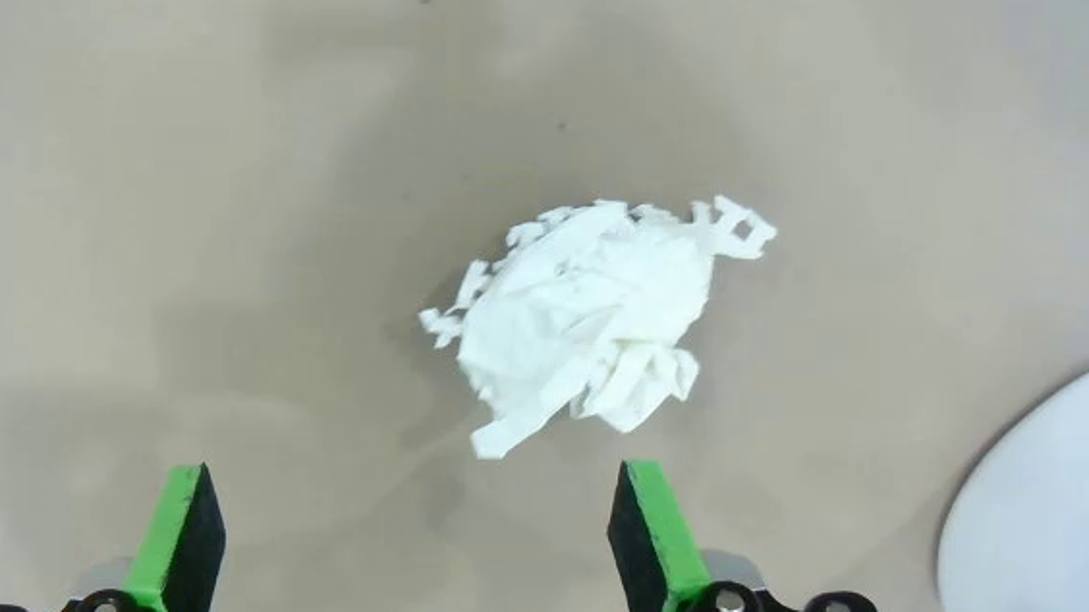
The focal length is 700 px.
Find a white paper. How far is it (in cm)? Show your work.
Pixel: (578, 317)
Edge pixels: (465, 373), (764, 246)
Size in the image = √((764 - 465)² + (373 - 246)²) = 325 px
True size ≈ 8.1 cm
Distance = focal length · true size / size in the image = 700 · 8.1 / 325 = 17.4 cm
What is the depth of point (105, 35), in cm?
15.3
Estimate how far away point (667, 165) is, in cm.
17.4
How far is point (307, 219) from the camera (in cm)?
17.6
